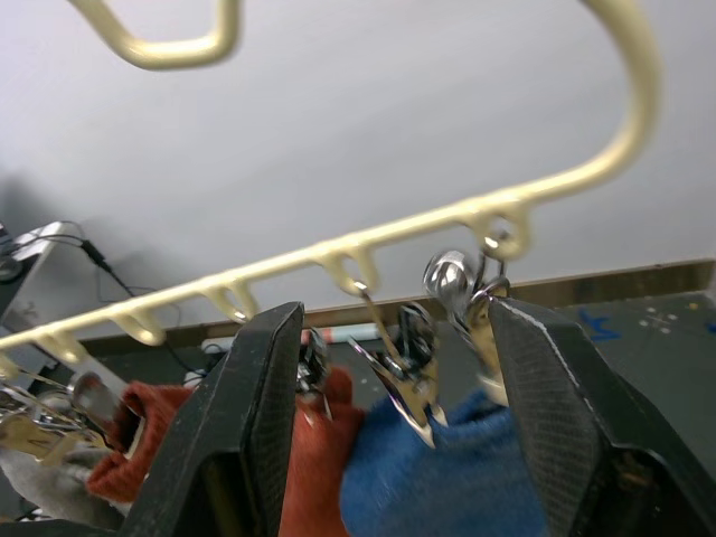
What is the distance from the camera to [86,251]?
94.0 centimetres

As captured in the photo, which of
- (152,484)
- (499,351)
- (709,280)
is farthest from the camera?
(709,280)

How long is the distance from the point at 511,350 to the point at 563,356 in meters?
0.021

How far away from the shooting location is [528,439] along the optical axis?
0.083 m

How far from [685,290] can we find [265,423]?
1145mm

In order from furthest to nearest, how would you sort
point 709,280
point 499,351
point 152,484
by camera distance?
point 709,280 → point 499,351 → point 152,484

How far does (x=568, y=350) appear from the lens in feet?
0.242

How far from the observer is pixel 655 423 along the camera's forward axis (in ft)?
0.204

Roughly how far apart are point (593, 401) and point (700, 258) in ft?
3.558

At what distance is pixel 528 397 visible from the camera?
8.5 centimetres

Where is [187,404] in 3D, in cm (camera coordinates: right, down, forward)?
(-2.8, 2.2, 7.1)

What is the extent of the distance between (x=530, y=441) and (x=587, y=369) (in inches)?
0.83

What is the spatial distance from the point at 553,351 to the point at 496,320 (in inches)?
1.12

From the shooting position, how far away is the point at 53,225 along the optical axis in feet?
3.149

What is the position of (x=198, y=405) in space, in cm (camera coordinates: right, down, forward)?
(-2.6, 2.2, 6.9)

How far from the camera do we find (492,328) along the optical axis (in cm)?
10.5

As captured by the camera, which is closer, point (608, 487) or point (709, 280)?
point (608, 487)

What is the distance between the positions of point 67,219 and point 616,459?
1.253m

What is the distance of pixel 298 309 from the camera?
0.103 metres

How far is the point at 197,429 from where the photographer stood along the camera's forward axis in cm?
6.4

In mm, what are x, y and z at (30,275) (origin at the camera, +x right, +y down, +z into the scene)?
(-686, 16, 898)
